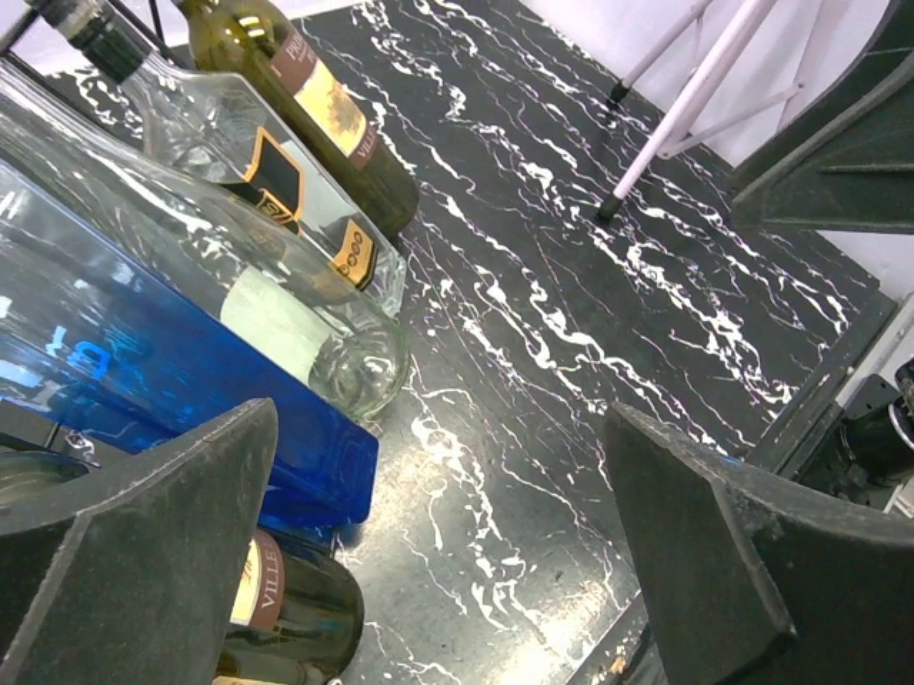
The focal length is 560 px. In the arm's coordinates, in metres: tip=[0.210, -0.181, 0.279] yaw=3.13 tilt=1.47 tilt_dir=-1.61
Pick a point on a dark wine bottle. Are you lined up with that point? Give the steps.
Dark wine bottle: at (293, 634)
Going straight down, the gripper lands at: (358, 578)
Gap right in the picture: about -0.033 m
Gap up in the picture: about -0.033 m
Picture right, in the arm's axes = (cos(yaw), sin(yaw)) = (cos(3.13), sin(3.13)) = (-1.000, 0.012)
Picture up, in the arm's axes = (-sin(yaw), cos(yaw)) = (-0.012, -1.000)
Move = gap right * picture right + gap up * picture up = -0.033 * (-1.000, 0.012) + (-0.033) * (-0.012, -1.000) = (0.033, 0.033) m
New position = tip + move = (0.210, -0.181) + (0.033, 0.033) = (0.243, -0.148) m
Length of the move = sqrt(0.033^2 + 0.033^2) = 0.047 m
Lined up (within 0.02 m)? 0.047 >= 0.02, so no
